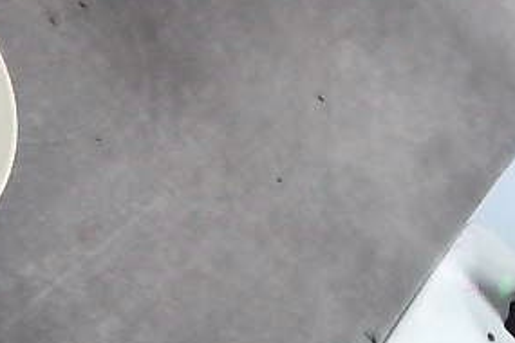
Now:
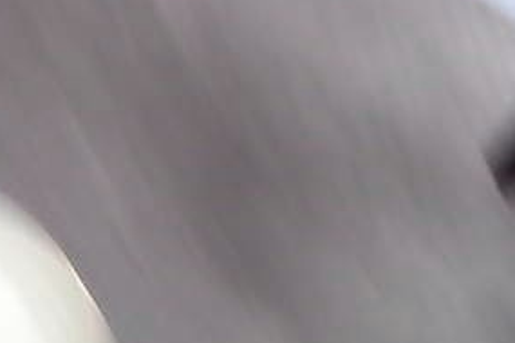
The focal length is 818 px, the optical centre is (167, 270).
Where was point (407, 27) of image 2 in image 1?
out of view
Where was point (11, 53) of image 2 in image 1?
out of view
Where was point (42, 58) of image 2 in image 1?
out of view
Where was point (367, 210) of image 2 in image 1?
[321, 10]
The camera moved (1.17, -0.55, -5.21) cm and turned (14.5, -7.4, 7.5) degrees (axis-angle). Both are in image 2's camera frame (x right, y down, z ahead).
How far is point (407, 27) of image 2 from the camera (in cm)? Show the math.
In image 1: out of view, so can't triangulate
Depth by eye ~ 82.5 cm
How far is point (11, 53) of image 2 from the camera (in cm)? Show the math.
In image 1: out of view, so can't triangulate
Depth by eye ~ 59.8 cm
